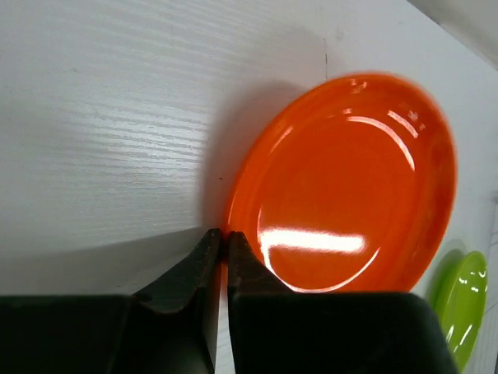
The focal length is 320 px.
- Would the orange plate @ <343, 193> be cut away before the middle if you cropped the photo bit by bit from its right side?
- Yes.
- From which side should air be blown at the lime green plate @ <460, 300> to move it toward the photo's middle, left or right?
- Right.
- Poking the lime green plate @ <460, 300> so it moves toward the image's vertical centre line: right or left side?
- Right.
